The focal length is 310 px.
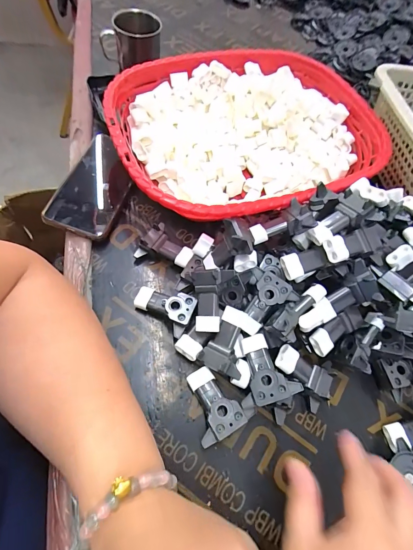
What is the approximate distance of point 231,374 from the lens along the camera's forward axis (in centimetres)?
30.9

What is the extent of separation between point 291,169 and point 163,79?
0.217 metres

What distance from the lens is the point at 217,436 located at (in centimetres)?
28.2

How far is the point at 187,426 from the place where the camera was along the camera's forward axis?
30.4 cm

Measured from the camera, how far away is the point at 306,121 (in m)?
0.466

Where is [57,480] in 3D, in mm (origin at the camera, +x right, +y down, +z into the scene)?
(-128, 176, 266)

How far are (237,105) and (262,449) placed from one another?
448 mm

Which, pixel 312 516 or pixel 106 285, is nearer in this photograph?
pixel 312 516

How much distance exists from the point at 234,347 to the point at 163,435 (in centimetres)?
10.8

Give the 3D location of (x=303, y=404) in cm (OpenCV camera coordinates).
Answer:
(10.2, 13.7, 32.8)

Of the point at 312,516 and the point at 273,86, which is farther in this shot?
the point at 273,86

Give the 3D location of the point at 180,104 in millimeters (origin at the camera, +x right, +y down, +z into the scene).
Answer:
(-36, -236, 431)

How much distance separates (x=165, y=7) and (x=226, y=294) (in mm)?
639

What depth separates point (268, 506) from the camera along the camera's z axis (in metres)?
0.283

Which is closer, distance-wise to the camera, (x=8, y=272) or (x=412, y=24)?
(x=8, y=272)

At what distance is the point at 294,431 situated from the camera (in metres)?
0.315

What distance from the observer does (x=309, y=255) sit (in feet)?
1.057

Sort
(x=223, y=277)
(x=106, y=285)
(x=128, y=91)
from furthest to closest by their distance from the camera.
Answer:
(x=128, y=91), (x=106, y=285), (x=223, y=277)

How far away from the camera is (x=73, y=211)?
14.79 inches

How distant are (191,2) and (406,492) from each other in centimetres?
90.8

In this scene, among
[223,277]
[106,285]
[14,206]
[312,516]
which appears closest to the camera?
[312,516]

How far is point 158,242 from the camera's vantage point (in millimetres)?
374

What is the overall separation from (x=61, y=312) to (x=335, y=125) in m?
0.444
